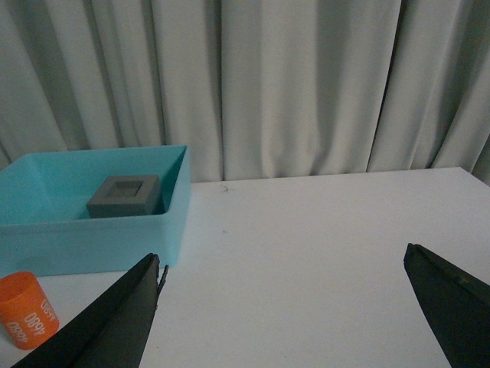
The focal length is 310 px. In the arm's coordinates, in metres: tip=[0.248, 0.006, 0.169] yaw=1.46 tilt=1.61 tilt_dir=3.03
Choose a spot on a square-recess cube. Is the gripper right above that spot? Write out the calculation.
Square-recess cube: at (124, 195)
Where the gripper would land: below the picture
Offset right in the picture ≈ -0.207 m
Offset up in the picture ≈ 0.342 m
Picture right, in the arm's axes = (cos(yaw), sin(yaw)) = (cos(1.46), sin(1.46)) = (0.111, 0.994)
Picture up, in the arm's axes = (-sin(yaw), cos(yaw)) = (-0.994, 0.111)
Move = offset right * picture right + offset up * picture up = -0.207 * (0.111, 0.994) + 0.342 * (-0.994, 0.111) = (-0.363, -0.168) m
Target = tip + move = (0.248, 0.006) + (-0.363, -0.168) = (-0.115, -0.162) m
Distance to move = sqrt((-0.363)^2 + (-0.168)^2) = 0.400 m
Lined up (within 0.02 m)? 0.400 >= 0.02, so no
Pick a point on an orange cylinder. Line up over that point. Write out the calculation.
Orange cylinder: at (27, 310)
Where the gripper would land: below the picture
Offset right in the picture ≈ -0.253 m
Offset up in the picture ≈ 0.150 m
Picture right, in the arm's axes = (cos(yaw), sin(yaw)) = (cos(1.46), sin(1.46)) = (0.111, 0.994)
Picture up, in the arm's axes = (-sin(yaw), cos(yaw)) = (-0.994, 0.111)
Move = offset right * picture right + offset up * picture up = -0.253 * (0.111, 0.994) + 0.150 * (-0.994, 0.111) = (-0.177, -0.235) m
Target = tip + move = (0.248, 0.006) + (-0.177, -0.235) = (0.071, -0.229) m
Distance to move = sqrt((-0.177)^2 + (-0.235)^2) = 0.294 m
Already lined up (within 0.02 m)? 0.294 >= 0.02, so no
